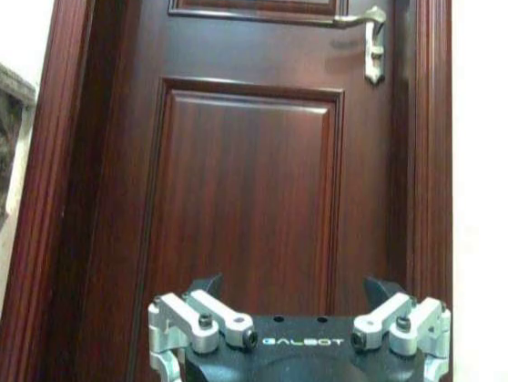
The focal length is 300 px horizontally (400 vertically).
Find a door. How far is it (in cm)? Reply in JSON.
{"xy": [248, 190], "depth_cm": 69.4}
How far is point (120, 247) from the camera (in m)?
0.685
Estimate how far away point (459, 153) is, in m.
0.582
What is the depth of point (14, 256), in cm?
57.5
